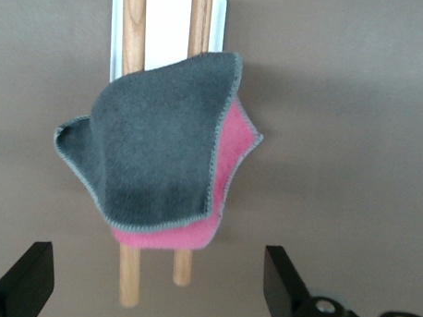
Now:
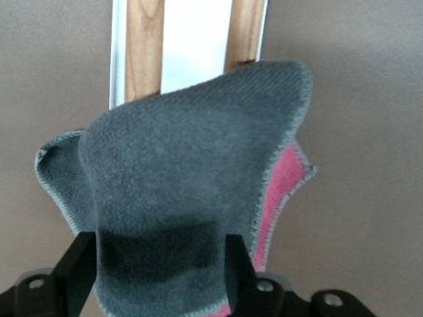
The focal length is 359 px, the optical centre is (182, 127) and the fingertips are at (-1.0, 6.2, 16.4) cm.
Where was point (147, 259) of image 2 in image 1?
[137, 179]
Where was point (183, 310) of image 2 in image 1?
[162, 219]
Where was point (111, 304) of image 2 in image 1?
[113, 214]
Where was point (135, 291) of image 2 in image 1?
[129, 200]
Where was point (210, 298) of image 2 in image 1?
[181, 213]
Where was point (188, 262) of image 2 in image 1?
[164, 184]
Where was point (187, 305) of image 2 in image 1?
[164, 215]
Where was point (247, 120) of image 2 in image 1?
[199, 88]
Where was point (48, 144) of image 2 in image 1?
[63, 125]
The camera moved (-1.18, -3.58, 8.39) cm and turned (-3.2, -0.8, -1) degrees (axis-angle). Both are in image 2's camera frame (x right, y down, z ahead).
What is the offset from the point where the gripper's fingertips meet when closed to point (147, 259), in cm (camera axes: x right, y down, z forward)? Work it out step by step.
Match in image 1: (137, 179)
Lens distortion: small
With the camera's turn undone = (137, 179) rotated by (3.2, 0.8, 1) degrees = (142, 158)
Disparity in y = 158 - 259 = -101 px
Pixels from centre = 158 - 127 = 31 px
Depth = (focal length * move down - pixels from centre * move ahead) / disparity = (359 * (-3.58) - 31 * 8.39) / (-101) = (-1285.22 - 260.09) / (-101) = -1545.31 / (-101) = 15.3 cm
Right of the camera = (x - centre x) * depth / focal length = (147 - 182) * 15.3 / 359 = -1.5 cm
Down from the camera = (y - centre y) * depth / focal length = (259 - 127) * 15.3 / 359 = 5.6 cm
From the fingertips = (right, down, depth) - fingertips = (-1.5, 5.6, 15.3) - (-1.0, 6.2, 16.4) = (-0.5, -0.6, -1.1) cm
Would closing now pinch that exact spot? yes
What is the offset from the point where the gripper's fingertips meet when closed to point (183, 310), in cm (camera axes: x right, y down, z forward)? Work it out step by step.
Match in image 1: (162, 219)
Lens distortion: small
With the camera's turn undone = (162, 219) rotated by (3.2, 0.8, 1) degrees = (166, 198)
Disparity in y = 198 - 310 = -112 px
Pixels from centre = 198 - 127 = 71 px
Depth = (focal length * move down - pixels from centre * move ahead) / disparity = (359 * (-3.58) - 71 * 8.39) / (-112) = (-1285.22 - 595.69) / (-112) = -1880.91 / (-112) = 16.8 cm
Right of the camera = (x - centre x) * depth / focal length = (183 - 182) * 16.8 / 359 = 0.0 cm
Down from the camera = (y - centre y) * depth / focal length = (310 - 127) * 16.8 / 359 = 8.6 cm
From the fingertips = (right, down, depth) - fingertips = (0.0, 8.6, 16.8) - (-1.0, 6.2, 16.4) = (1.0, 2.4, 0.4) cm
Would closing now pinch that exact spot? no
